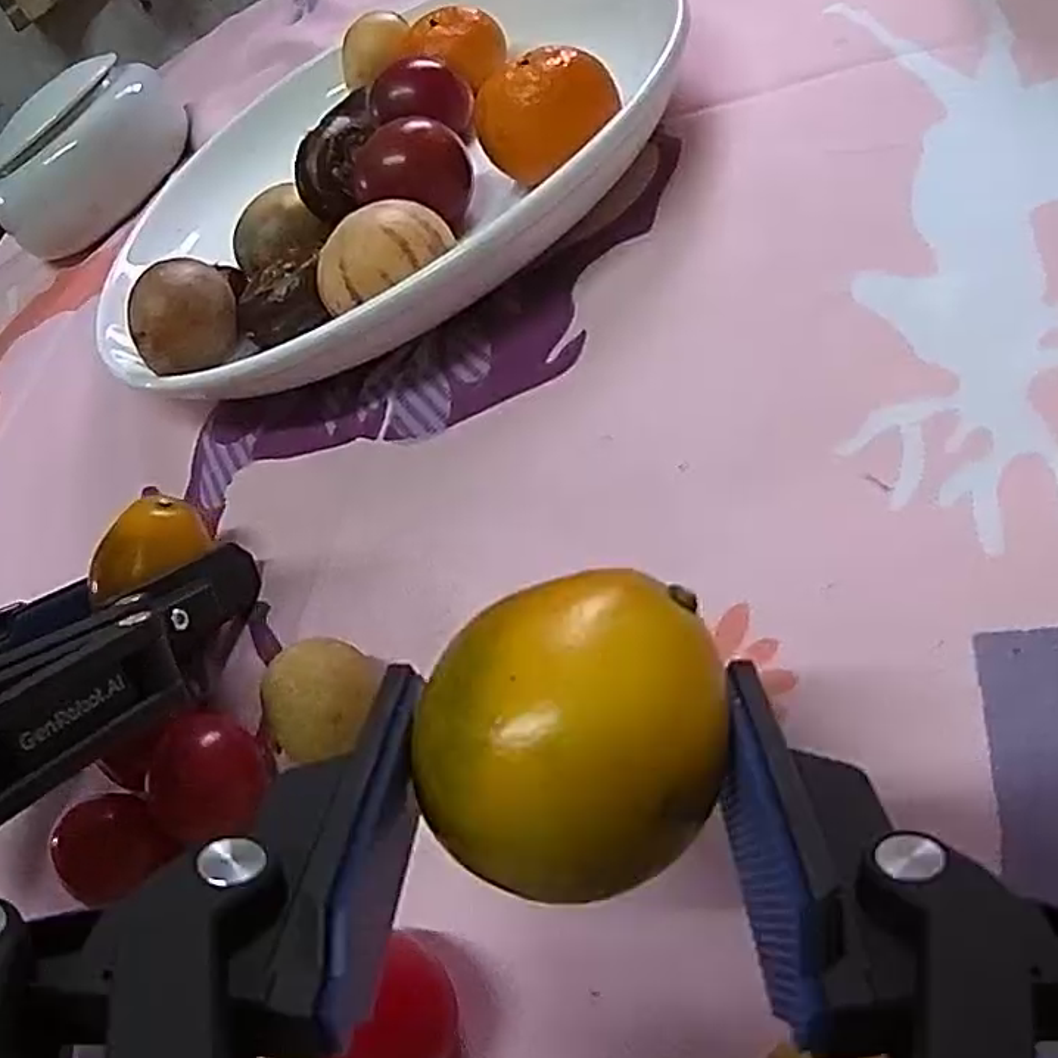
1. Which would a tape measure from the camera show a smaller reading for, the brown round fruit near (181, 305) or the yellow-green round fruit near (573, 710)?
the yellow-green round fruit
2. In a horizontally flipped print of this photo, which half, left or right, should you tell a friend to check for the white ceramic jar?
right
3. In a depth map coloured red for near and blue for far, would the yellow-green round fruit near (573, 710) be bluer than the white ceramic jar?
no
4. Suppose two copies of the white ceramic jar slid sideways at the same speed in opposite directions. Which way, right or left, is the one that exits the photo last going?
right
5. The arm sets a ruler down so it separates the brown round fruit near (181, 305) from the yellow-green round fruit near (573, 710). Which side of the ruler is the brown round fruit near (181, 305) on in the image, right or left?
left
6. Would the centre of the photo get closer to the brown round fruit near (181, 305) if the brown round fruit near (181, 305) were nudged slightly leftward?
no
